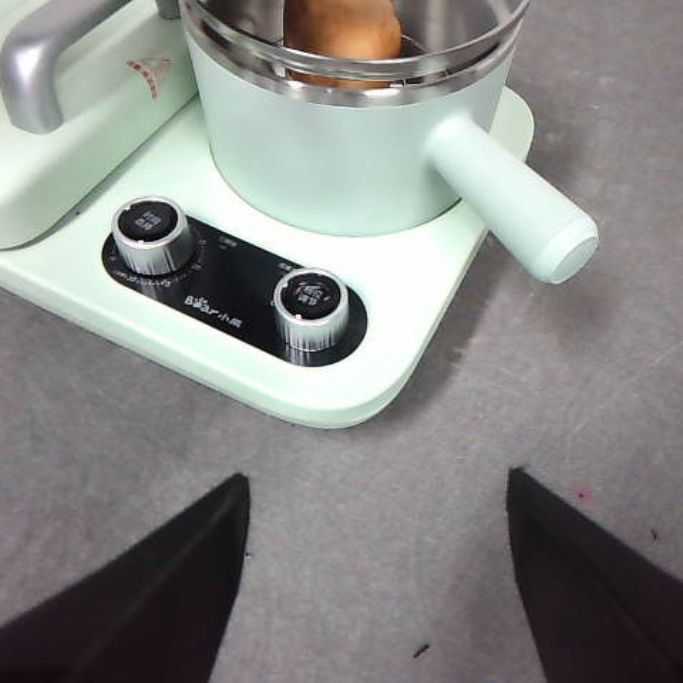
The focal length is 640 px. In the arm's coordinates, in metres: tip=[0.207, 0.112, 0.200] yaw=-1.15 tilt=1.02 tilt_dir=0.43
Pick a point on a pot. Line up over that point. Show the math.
Pot: at (339, 143)
Where the gripper would land: (374, 675)
Gap right in the picture ≈ -0.018 m
Gap up in the picture ≈ 0.182 m
Picture right, in the arm's axes = (cos(yaw), sin(yaw)) = (cos(-1.15), sin(-1.15)) = (0.408, -0.913)
Picture up, in the arm's axes = (-sin(yaw), cos(yaw)) = (0.913, 0.408)
Move = gap right * picture right + gap up * picture up = -0.018 * (0.408, -0.913) + 0.182 * (0.913, 0.408) = (0.159, 0.091) m
New position = tip + move = (0.207, 0.112) + (0.159, 0.091) = (0.366, 0.203) m
Length of the move = sqrt(0.159^2 + 0.091^2) = 0.183 m
Lined up before the move (within 0.02 m)? 0.183 >= 0.02, so no
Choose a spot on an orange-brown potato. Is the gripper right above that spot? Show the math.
Orange-brown potato: at (340, 26)
Where the gripper would land: (374, 675)
Gap right in the picture ≈ -0.019 m
Gap up in the picture ≈ 0.236 m
Picture right, in the arm's axes = (cos(yaw), sin(yaw)) = (cos(-1.15), sin(-1.15)) = (0.408, -0.913)
Picture up, in the arm's axes = (-sin(yaw), cos(yaw)) = (0.913, 0.408)
Move = gap right * picture right + gap up * picture up = -0.019 * (0.408, -0.913) + 0.236 * (0.913, 0.408) = (0.208, 0.114) m
New position = tip + move = (0.207, 0.112) + (0.208, 0.114) = (0.415, 0.226) m
Length of the move = sqrt(0.208^2 + 0.114^2) = 0.237 m
Lined up (within 0.02 m)? 0.237 >= 0.02, so no
